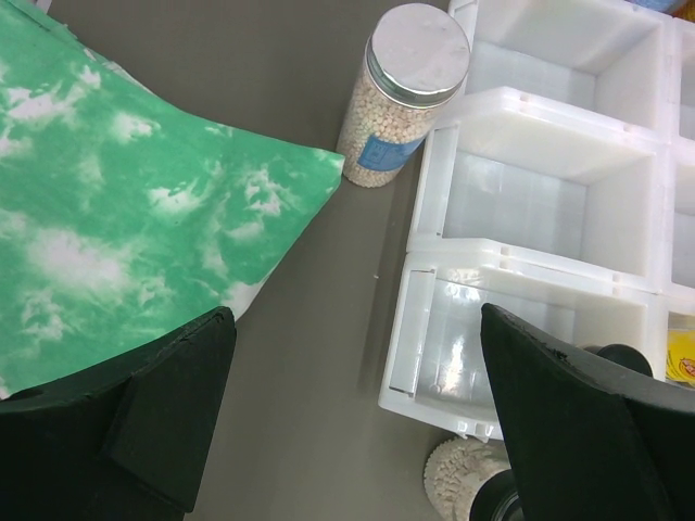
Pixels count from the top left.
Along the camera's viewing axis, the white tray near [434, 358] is 0.352 metres out.
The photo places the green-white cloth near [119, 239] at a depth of 0.303 metres.
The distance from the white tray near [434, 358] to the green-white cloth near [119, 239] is 0.259 metres.
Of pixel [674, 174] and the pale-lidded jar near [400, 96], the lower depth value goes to the pale-lidded jar near [400, 96].
